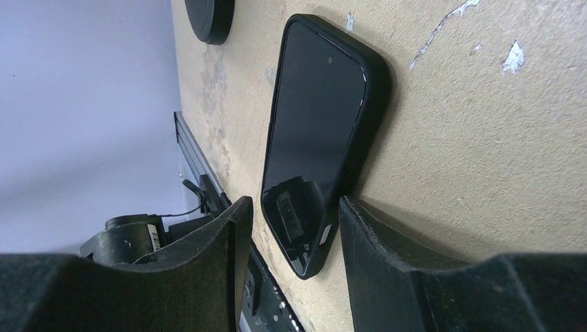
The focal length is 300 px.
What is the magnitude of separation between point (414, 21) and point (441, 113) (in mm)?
34

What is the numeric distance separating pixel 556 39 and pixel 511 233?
0.054m

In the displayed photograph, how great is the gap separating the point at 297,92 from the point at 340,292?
12.1cm

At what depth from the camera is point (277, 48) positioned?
0.621 feet

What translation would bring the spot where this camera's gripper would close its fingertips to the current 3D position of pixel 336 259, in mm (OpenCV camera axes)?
(24, 37, 29)

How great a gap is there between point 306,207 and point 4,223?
2.031 feet

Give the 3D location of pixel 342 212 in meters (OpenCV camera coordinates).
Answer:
(0.020, 0.019, 0.138)

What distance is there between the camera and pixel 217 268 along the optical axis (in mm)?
83

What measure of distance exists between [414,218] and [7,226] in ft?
2.260

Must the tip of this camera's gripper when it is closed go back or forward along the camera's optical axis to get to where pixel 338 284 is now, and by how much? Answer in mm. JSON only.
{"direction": "forward", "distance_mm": 33}

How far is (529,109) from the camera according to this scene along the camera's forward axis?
0.080 metres

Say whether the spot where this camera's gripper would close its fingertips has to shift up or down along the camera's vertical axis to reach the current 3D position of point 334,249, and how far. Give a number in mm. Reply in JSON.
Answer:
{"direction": "down", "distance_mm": 31}

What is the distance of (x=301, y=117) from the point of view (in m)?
0.160

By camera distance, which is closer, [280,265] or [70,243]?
[280,265]

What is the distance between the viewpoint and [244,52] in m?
0.239

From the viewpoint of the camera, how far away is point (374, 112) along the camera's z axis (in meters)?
0.122

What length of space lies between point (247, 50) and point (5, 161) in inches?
19.13

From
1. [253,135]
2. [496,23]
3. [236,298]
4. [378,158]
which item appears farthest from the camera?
[253,135]

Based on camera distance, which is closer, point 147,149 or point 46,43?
point 46,43

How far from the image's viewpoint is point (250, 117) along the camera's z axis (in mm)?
252

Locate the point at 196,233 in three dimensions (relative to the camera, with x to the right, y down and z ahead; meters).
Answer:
(-0.032, 0.020, 0.094)

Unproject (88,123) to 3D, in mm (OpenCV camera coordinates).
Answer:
(-349, -79, 494)

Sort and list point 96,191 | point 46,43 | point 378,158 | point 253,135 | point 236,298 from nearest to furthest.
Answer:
point 236,298
point 378,158
point 253,135
point 46,43
point 96,191

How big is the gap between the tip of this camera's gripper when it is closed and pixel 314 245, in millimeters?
41

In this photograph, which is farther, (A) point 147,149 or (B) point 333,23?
(A) point 147,149

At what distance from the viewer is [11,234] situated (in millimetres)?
530

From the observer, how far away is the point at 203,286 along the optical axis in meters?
0.071
